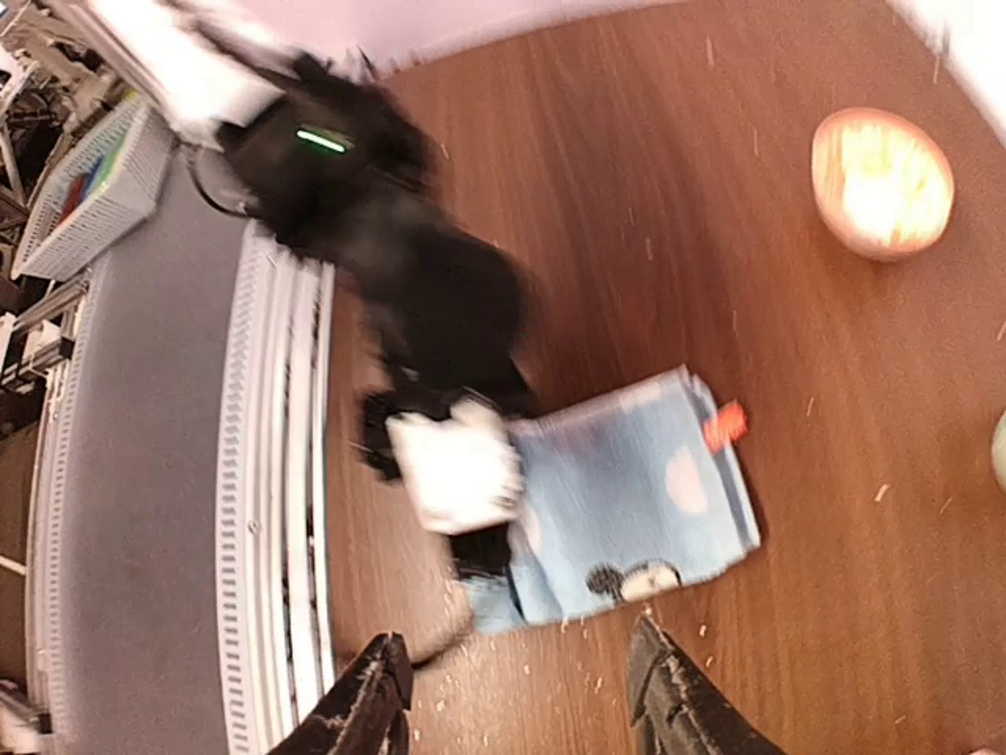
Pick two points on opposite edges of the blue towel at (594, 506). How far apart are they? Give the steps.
Actual size ≈ 13.4 cm
Edges: (564, 411), (624, 600)
Size in pixels = √((624 − 564)² + (600 − 411)²) = 198 px
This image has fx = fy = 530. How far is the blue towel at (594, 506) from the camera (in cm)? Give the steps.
Depth = focal length × actual size ÷ size in pixels = 530 × 13.4 ÷ 198 = 35.9 cm
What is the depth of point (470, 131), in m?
0.508
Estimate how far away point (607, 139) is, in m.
0.455
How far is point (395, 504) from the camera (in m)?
0.392
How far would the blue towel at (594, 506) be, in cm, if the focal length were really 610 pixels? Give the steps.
Depth = focal length × actual size ÷ size in pixels = 610 × 13.4 ÷ 198 = 41.3 cm
